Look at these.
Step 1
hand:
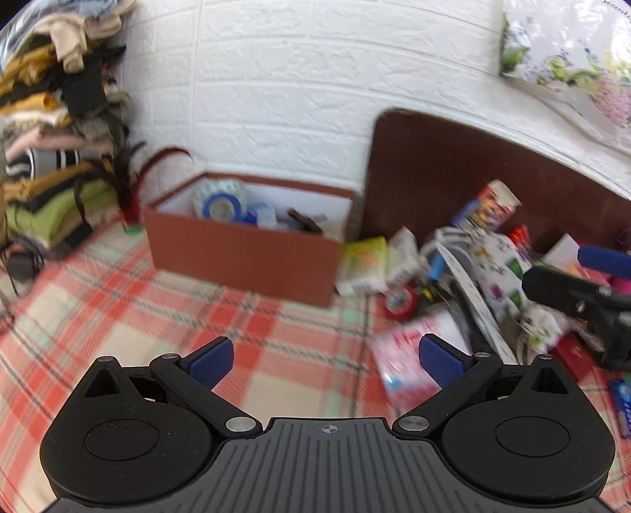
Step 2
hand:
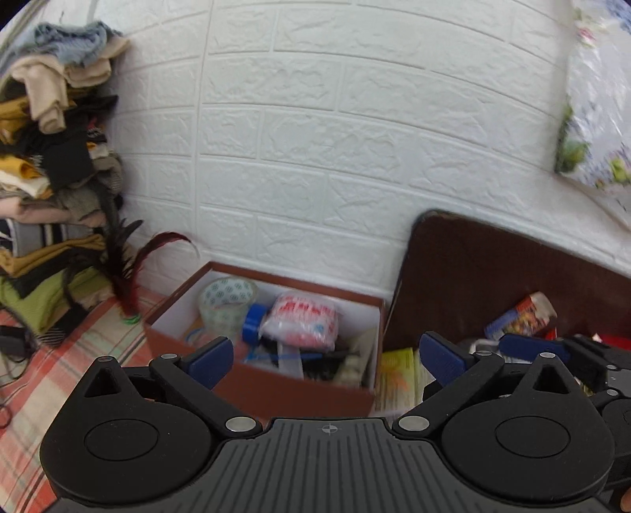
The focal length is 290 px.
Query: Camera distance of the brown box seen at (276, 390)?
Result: 29.4 centimetres
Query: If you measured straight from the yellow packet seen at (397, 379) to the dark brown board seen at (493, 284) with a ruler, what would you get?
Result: 18.7 centimetres
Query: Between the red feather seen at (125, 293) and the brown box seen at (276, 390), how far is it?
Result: 30.4 centimetres
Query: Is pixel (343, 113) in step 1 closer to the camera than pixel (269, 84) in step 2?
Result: No
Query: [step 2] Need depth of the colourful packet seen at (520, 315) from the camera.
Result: 35.4 centimetres
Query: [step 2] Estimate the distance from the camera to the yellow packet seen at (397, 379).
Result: 37.8 centimetres
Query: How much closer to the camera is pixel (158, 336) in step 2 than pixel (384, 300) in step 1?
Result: 10.0 centimetres
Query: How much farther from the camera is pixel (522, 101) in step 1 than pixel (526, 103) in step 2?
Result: 6.5 centimetres
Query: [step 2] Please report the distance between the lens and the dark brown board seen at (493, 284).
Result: 36.2 centimetres
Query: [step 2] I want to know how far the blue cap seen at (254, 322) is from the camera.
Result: 35.2 centimetres
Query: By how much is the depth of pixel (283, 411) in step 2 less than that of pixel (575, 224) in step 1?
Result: 7.3 centimetres
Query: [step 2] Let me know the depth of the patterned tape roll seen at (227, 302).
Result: 40.6 centimetres
